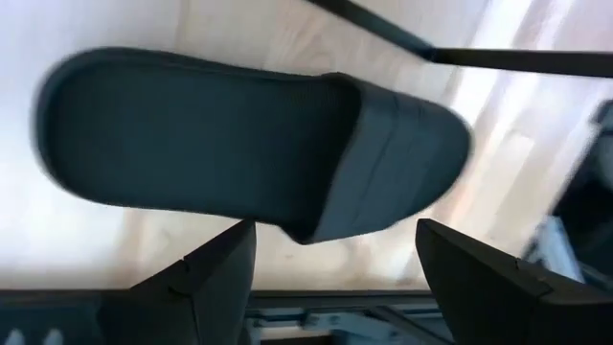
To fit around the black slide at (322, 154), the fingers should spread 9.3 cm.
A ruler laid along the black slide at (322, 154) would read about 28.0 cm.
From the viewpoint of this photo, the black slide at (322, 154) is 20.2 cm away.
